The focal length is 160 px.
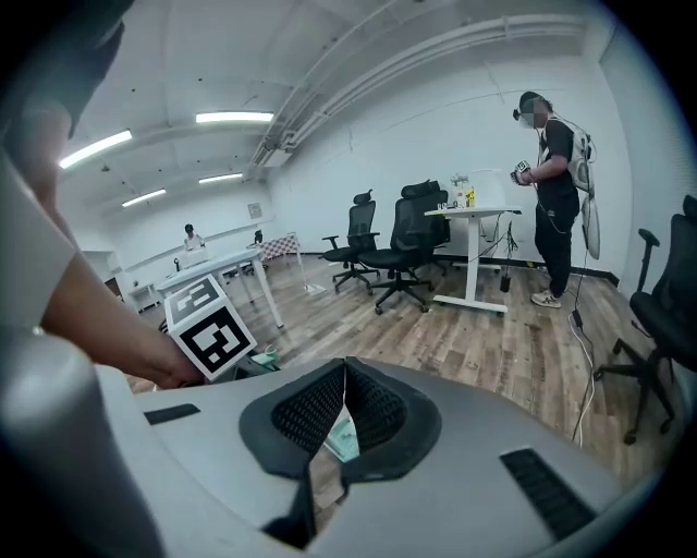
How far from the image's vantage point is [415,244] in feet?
4.75

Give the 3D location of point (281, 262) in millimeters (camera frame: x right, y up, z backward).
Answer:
(-1930, 476, -4719)

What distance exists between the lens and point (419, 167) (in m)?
1.93

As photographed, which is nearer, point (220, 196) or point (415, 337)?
point (415, 337)

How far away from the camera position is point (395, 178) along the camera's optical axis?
2.25 metres

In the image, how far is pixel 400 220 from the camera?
5.247 ft

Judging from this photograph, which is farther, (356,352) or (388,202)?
(388,202)

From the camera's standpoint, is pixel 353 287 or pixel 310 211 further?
pixel 310 211

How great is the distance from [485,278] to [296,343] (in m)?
2.00

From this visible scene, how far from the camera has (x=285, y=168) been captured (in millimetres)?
4087

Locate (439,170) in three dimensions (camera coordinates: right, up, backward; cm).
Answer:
(123.6, 142.0, -176.8)

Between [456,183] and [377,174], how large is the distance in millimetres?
1434

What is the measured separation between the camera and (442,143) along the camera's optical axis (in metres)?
1.57

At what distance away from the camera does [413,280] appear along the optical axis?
4.980 ft

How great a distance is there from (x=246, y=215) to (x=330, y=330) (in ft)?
17.91

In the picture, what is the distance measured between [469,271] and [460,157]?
162.3cm

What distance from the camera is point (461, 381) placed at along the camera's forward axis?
0.64 metres

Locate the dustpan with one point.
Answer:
(345, 438)
